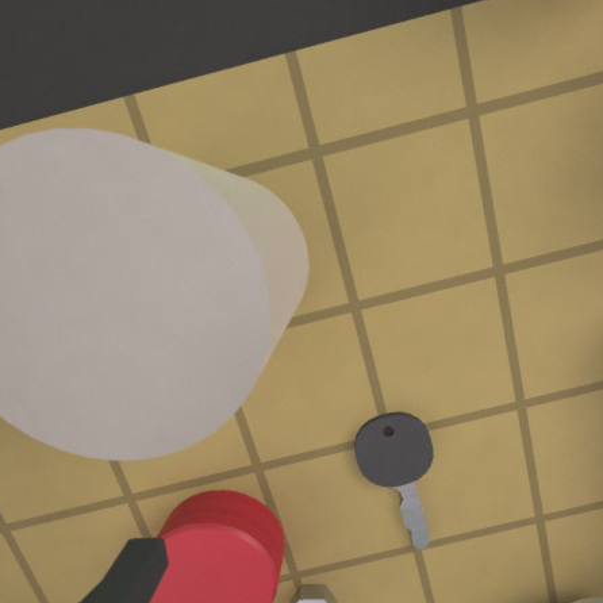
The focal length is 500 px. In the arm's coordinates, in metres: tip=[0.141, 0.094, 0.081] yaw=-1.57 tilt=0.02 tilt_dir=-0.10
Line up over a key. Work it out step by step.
Key: pixel (398, 463)
Going straight down, the gripper lands at: (385, 422)
Offset right in the picture ≈ 0.004 m
Offset up in the picture ≈ -0.015 m
Picture right, in the arm's axes = (cos(yaw), sin(yaw)) = (cos(-1.57), sin(-1.57)) = (0.001, -1.000)
Picture up, in the arm's axes = (-sin(yaw), cos(yaw)) = (1.000, 0.001)
Move = offset right * picture right + offset up * picture up = 0.004 * (0.001, -1.000) + (-0.015) * (1.000, 0.001) = (-0.015, -0.004) m
Goal = tip + move = (0.141, 0.094) + (-0.015, -0.004) = (0.126, 0.090) m
Length of the move = sqrt((-0.015)^2 + (-0.004)^2) = 0.016 m
Lined up before moving (within 0.02 m)? 0.016 < 0.02, so yes
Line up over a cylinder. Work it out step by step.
Cylinder: pixel (219, 563)
Going straight down, the gripper lands at: (385, 422)
Offset right in the picture ≈ -0.056 m
Offset up in the picture ≈ -0.038 m
Picture right, in the arm's axes = (cos(yaw), sin(yaw)) = (cos(-1.57), sin(-1.57)) = (0.001, -1.000)
Picture up, in the arm's axes = (-sin(yaw), cos(yaw)) = (1.000, 0.001)
Move = offset right * picture right + offset up * picture up = -0.056 * (0.001, -1.000) + (-0.038) * (1.000, 0.001) = (-0.038, 0.056) m
Goal = tip + move = (0.141, 0.094) + (-0.038, 0.056) = (0.103, 0.150) m
Length of the move = sqrt((-0.038)^2 + 0.056^2) = 0.068 m
Lined up before moving (within 0.02 m)? 0.068 >= 0.02, so no
